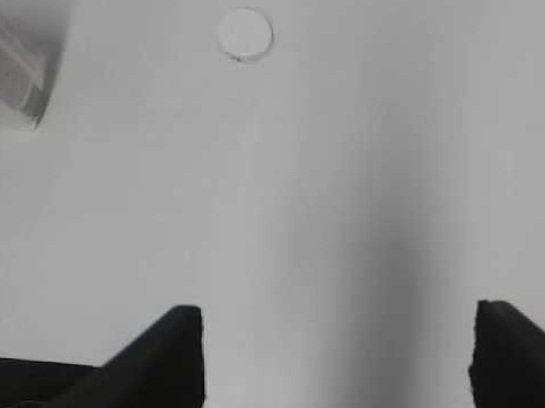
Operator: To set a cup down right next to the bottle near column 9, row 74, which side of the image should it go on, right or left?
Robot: Left
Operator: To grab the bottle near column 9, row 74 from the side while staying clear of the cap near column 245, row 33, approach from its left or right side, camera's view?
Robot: Left
